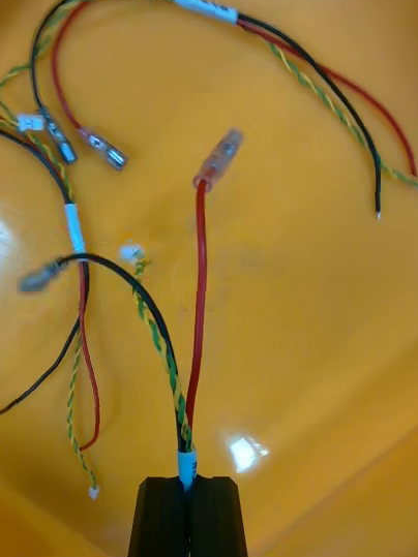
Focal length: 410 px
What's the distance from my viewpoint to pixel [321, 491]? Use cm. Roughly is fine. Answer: 22
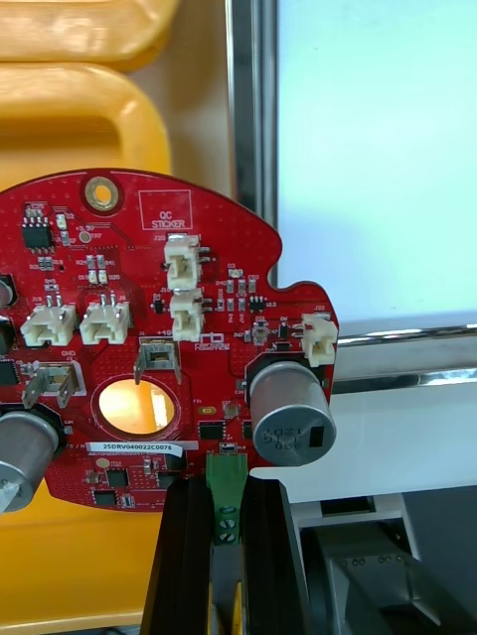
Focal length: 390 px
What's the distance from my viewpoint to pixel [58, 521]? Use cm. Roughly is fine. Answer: 29
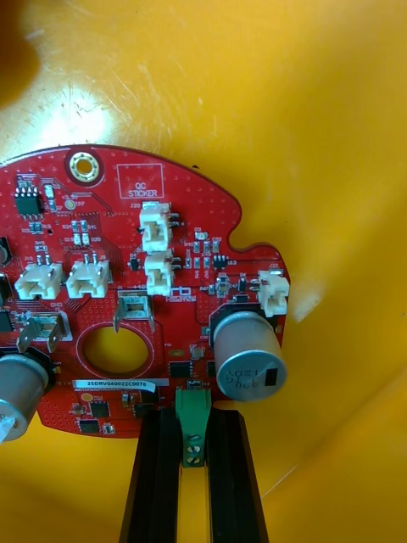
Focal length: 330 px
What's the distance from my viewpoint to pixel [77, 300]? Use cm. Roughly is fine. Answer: 8
